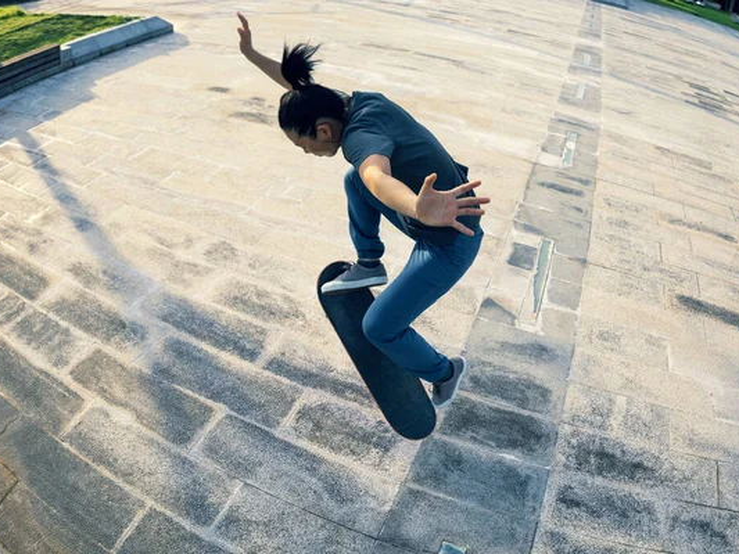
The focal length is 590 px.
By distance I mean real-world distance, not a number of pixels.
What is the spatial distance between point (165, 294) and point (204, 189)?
189 cm

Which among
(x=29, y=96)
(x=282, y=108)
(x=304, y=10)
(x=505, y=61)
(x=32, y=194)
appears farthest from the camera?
(x=304, y=10)

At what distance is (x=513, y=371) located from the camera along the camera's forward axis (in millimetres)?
4221

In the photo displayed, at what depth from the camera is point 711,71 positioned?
53.8 feet

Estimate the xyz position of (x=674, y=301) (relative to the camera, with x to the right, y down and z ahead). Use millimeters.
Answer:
(2696, 215, 5295)

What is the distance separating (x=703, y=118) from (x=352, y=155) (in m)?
10.9

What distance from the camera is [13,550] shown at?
118 inches

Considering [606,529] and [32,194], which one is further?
[32,194]

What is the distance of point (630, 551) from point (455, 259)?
1.76 m

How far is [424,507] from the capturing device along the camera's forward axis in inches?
127

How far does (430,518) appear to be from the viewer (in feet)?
10.4

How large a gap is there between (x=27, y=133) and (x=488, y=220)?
5933 mm

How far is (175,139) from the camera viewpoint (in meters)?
7.35

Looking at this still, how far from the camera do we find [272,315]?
181 inches

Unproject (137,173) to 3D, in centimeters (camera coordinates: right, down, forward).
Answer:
(-259, -115, 651)

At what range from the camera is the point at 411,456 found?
11.5 ft

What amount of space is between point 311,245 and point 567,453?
2.89 m

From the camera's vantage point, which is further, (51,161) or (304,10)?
(304,10)

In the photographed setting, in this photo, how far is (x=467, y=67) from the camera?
11266 mm

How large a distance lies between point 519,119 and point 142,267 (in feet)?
20.3

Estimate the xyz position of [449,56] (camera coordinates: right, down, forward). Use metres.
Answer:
(1.61, -4.44, 11.89)

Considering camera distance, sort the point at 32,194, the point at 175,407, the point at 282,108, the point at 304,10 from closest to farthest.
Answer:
1. the point at 282,108
2. the point at 175,407
3. the point at 32,194
4. the point at 304,10

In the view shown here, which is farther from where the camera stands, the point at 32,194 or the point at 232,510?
the point at 32,194
